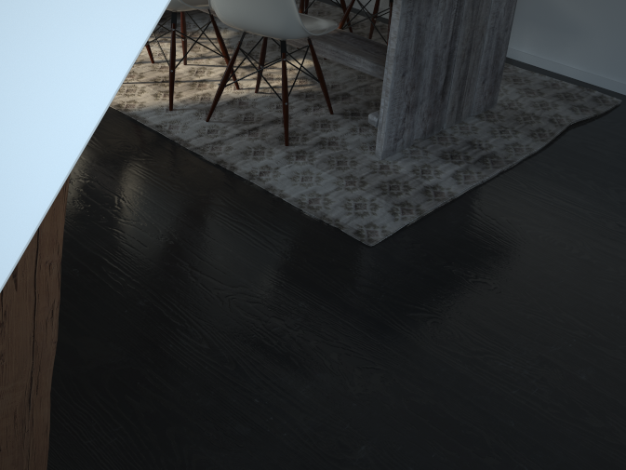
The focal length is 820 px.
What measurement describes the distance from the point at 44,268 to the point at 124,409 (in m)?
1.08

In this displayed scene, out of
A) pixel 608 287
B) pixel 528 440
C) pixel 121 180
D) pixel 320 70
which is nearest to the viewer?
pixel 528 440

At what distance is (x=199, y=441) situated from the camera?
6.41ft

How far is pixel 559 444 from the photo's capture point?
2047 millimetres

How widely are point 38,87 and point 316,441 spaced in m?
1.80

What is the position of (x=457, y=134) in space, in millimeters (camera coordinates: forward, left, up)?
(3495, -606, 424)

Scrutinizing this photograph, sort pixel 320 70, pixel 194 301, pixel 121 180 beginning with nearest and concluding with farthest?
1. pixel 194 301
2. pixel 121 180
3. pixel 320 70

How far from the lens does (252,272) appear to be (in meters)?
2.55

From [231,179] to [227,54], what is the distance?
2.81 feet

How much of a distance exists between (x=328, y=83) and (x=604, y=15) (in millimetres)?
1354

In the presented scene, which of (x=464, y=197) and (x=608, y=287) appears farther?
(x=464, y=197)

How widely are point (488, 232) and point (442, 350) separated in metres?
0.68

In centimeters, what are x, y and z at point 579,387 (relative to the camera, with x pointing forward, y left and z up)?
(223, -70, -40)

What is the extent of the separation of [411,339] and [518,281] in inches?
19.0

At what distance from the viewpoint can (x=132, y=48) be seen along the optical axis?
0.97ft

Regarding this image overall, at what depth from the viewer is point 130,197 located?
287 cm

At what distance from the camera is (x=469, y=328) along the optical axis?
2.40m

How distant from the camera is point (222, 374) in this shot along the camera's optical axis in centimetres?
215

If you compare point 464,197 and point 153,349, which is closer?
point 153,349

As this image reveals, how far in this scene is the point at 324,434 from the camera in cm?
201

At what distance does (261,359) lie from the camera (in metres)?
2.21

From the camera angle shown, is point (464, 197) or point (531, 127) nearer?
point (464, 197)

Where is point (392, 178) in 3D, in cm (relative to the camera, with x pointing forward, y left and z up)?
(312, -30, 21)
